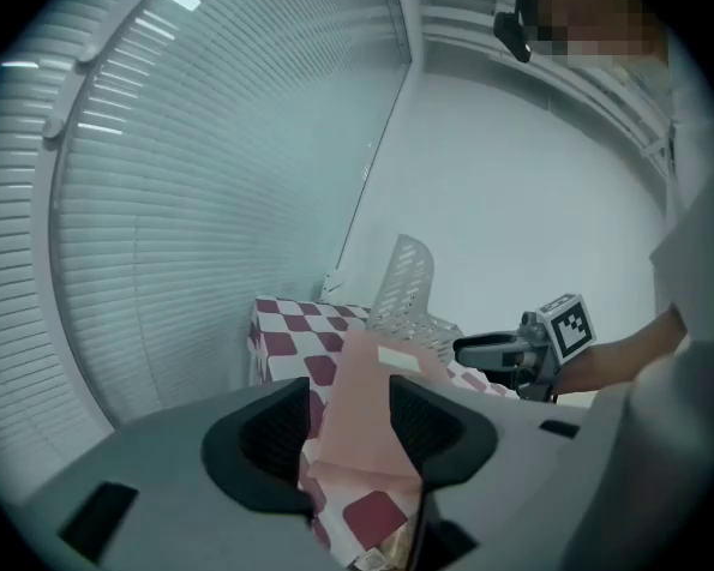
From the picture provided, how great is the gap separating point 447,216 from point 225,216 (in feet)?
3.345

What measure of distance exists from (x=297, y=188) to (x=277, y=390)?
23.04 inches

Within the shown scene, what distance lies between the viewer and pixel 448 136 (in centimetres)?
90.2

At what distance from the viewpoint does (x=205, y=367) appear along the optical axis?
39.0cm

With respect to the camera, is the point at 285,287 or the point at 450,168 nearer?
the point at 285,287

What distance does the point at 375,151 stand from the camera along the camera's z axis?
2.934ft

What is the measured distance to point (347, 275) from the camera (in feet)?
3.558

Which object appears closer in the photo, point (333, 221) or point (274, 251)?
point (274, 251)

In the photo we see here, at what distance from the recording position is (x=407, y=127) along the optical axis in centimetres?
96.1

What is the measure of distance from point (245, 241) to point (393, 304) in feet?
1.364

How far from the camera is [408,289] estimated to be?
45.2 centimetres

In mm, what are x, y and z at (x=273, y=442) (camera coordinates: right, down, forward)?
(-34, 65, 56)

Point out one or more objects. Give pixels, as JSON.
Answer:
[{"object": "folder", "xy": [370, 397]}]

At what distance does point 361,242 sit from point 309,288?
430 millimetres

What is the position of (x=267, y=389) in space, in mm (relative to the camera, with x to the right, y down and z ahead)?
(-40, 46, 69)

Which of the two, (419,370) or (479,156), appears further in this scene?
(479,156)

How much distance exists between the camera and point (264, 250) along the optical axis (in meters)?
0.497

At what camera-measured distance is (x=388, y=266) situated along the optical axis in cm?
45.2
